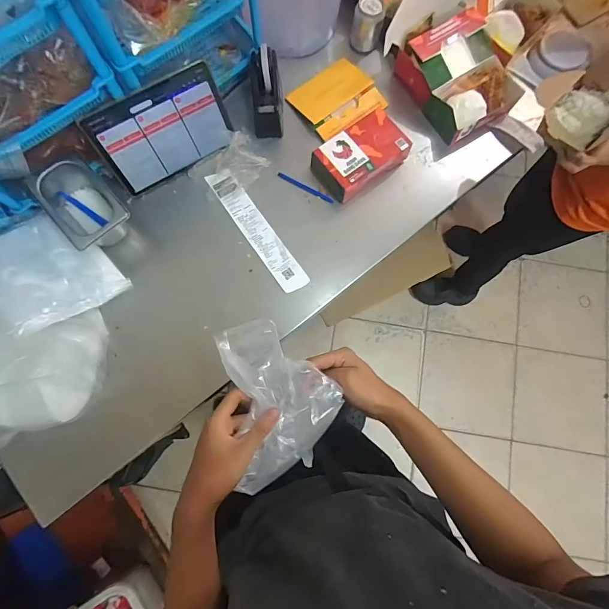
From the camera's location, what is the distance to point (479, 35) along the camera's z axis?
757 millimetres

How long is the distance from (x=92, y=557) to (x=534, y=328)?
6.553ft

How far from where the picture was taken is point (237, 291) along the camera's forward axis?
0.728 m

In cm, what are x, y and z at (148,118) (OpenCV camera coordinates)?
(-28.7, -34.3, 66.1)

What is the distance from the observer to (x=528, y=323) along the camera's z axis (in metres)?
1.645

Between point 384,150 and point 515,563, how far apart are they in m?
0.682

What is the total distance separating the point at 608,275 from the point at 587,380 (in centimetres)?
45.6

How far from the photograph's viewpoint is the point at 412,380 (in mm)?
1487

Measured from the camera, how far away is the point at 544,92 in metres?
0.643

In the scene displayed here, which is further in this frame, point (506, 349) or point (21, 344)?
point (506, 349)

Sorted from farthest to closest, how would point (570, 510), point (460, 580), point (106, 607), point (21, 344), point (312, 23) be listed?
point (570, 510) → point (106, 607) → point (312, 23) → point (21, 344) → point (460, 580)

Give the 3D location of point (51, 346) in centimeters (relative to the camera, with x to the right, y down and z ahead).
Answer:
(-43.6, 7.3, 61.9)

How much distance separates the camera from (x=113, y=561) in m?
1.303

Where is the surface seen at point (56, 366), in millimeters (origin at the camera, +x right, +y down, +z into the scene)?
(-429, 107, 618)

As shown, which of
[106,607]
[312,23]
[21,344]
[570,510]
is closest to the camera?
[21,344]

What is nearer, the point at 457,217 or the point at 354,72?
the point at 354,72

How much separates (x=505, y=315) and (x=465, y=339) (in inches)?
7.64

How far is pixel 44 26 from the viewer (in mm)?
486

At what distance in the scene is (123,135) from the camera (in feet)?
2.164

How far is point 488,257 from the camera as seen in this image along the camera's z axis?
4.296 ft

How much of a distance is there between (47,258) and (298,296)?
0.482 metres

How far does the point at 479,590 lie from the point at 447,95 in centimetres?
83.5

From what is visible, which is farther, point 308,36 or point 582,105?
point 308,36
